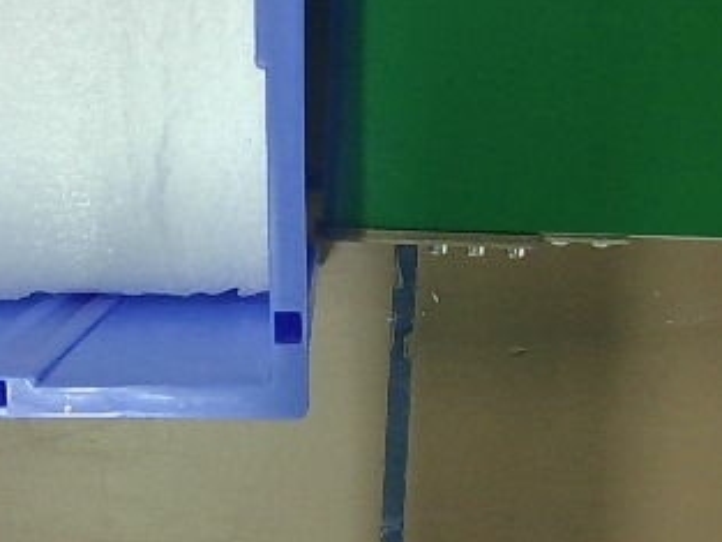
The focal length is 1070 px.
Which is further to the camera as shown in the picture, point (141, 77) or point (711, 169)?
point (141, 77)

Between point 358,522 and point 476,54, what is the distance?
0.222 m

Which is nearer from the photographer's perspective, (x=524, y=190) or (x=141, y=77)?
(x=524, y=190)

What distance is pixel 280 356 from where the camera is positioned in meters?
0.337

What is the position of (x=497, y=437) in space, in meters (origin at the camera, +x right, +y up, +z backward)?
(0.060, -0.073, -0.483)

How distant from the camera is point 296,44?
318 millimetres

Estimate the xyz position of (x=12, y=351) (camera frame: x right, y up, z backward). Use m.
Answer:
(-0.124, -0.029, -0.373)

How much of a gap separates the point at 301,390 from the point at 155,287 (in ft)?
0.398

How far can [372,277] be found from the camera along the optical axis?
0.470 m

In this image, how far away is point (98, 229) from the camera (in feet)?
1.420

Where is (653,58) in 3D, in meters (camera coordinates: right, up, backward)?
(0.104, 0.076, -0.387)

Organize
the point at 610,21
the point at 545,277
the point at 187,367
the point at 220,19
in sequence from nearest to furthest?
the point at 187,367 → the point at 610,21 → the point at 220,19 → the point at 545,277

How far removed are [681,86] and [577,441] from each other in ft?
0.562

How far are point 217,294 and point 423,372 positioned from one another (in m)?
0.101

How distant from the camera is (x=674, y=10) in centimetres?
38.4

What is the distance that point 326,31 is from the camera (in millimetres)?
393

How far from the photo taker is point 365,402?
1.573ft

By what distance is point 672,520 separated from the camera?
19.34 inches

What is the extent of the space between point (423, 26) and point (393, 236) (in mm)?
76

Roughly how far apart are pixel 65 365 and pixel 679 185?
0.225 metres

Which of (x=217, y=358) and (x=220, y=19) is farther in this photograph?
(x=220, y=19)

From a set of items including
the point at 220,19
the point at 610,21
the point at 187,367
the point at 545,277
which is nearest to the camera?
the point at 187,367

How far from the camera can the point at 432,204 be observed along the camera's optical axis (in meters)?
0.393
